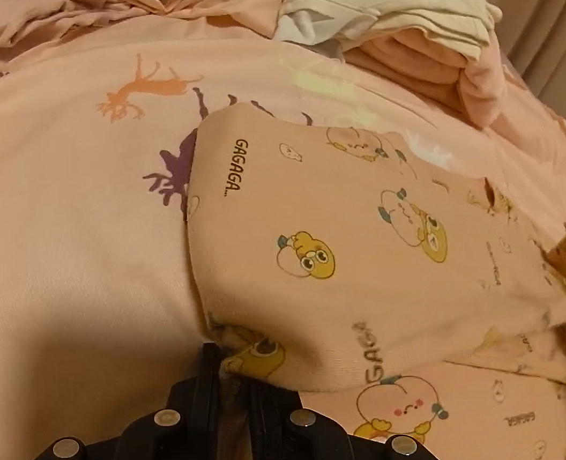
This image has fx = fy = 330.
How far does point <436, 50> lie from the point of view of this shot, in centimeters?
29.1

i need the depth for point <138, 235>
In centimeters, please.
12.5

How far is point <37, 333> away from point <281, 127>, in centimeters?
16.9

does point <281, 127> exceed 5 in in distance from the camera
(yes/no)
Yes

